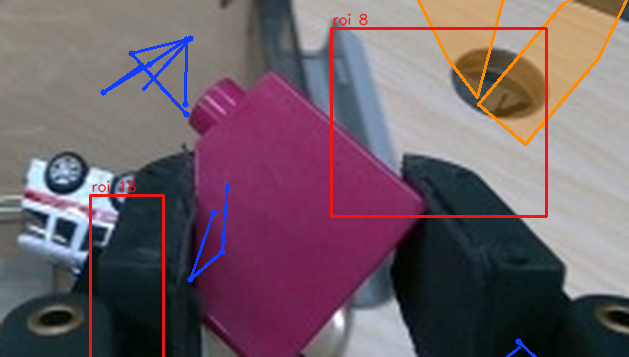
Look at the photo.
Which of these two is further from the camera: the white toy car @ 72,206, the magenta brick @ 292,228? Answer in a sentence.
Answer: The white toy car, it's more distant.
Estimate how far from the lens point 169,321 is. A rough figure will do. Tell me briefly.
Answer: 72 mm.
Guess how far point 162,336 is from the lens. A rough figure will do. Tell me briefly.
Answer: Close to 72 mm.
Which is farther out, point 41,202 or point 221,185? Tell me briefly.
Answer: Probably point 41,202.
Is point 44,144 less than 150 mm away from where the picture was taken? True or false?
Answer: false
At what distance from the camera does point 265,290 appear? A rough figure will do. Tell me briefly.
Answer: About 87 mm from the camera.
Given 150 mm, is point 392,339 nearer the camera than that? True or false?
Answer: false
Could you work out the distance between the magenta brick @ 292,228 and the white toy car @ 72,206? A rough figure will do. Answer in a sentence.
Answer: I'd say 183 mm.
